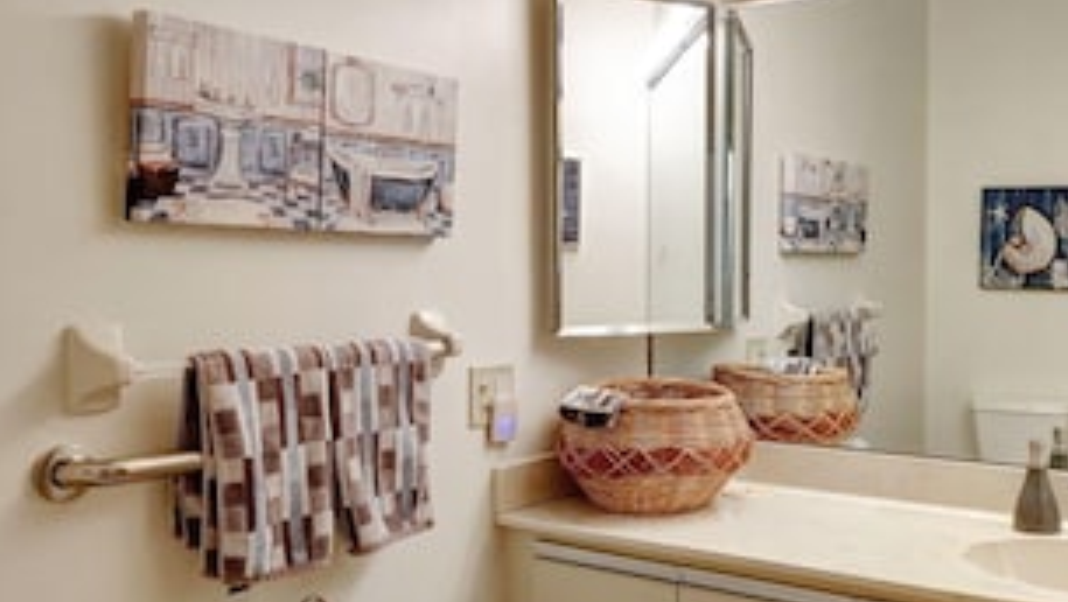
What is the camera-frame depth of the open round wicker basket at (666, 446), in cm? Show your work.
Opposite edges: (552, 444), (754, 444)
True span parallel to the image plane ≈ 41.2 cm
Apparent span = 754 - 552 = 202 px
Focal length ≈ 1040 px
Distance = focal length * true span / apparent span = 1040 * 41.2 / 202 = 212.1 cm
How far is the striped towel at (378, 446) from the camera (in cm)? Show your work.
Opposite edges: (383, 337), (383, 548)
True span parallel to the image plane ≈ 35.5 cm
Apparent span = 548 - 337 = 211 px
Distance = focal length * true span / apparent span = 1040 * 35.5 / 211 = 175.0 cm
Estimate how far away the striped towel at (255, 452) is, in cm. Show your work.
Opposite edges: (247, 349), (247, 587)
True span parallel to the image plane ≈ 35.8 cm
Apparent span = 587 - 349 = 238 px
Distance = focal length * true span / apparent span = 1040 * 35.8 / 238 = 156.4 cm
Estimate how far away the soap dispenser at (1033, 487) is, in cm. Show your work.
Opposite edges: (1036, 438), (1036, 535)
True span parallel to the image plane ≈ 18.2 cm
Apparent span = 535 - 438 = 97 px
Distance = focal length * true span / apparent span = 1040 * 18.2 / 97 = 195.1 cm
